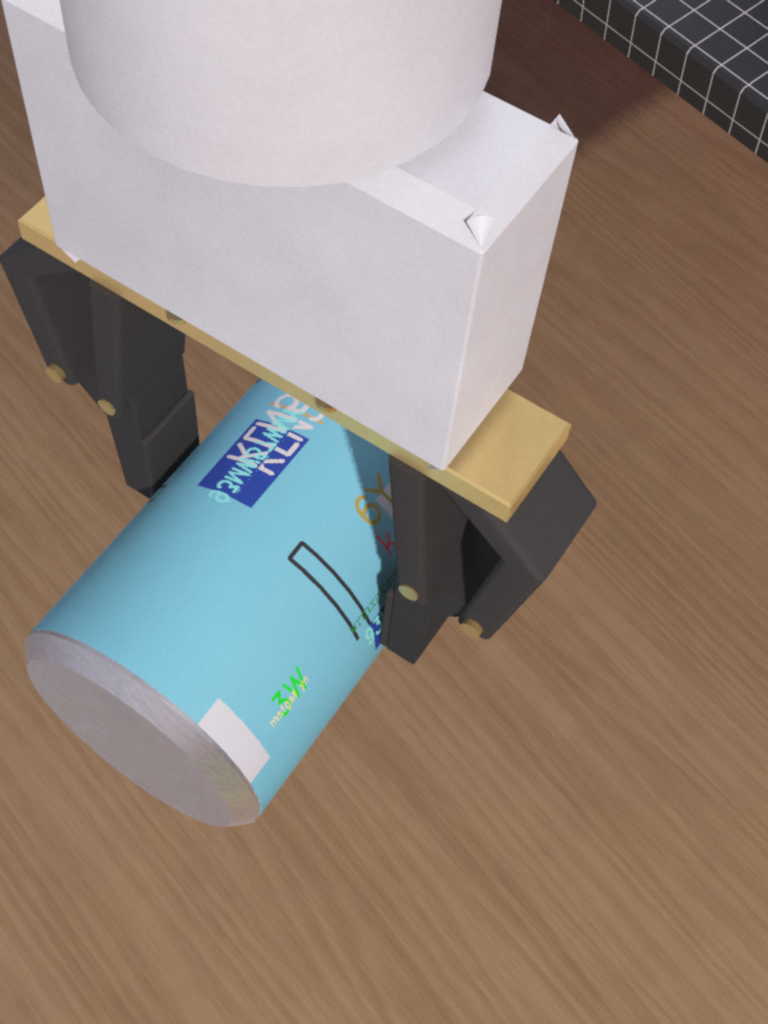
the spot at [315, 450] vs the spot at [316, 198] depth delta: 0.109m
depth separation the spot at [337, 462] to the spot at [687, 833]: 1.066m
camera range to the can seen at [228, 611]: 0.283m
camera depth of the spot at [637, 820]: 1.377m
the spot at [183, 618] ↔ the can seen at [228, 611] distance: 0.010m
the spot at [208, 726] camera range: 0.275m
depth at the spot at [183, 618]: 0.280m
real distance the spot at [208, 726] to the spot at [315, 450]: 0.068m
